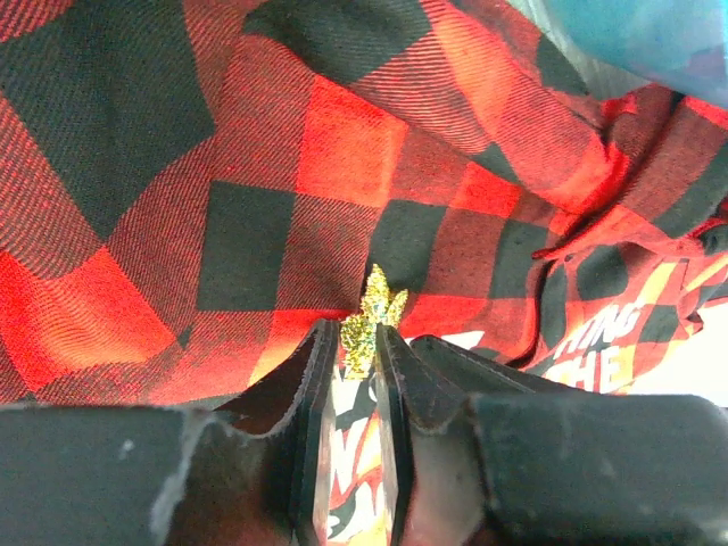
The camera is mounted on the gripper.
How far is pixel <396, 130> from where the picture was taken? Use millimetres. 131 mm
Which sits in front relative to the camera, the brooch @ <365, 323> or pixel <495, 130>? pixel <495, 130>
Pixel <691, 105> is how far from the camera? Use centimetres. 15.4 cm
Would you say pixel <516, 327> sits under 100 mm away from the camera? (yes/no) no
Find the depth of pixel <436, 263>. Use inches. 7.0 in
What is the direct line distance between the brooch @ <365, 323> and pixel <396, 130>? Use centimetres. 6.3 cm
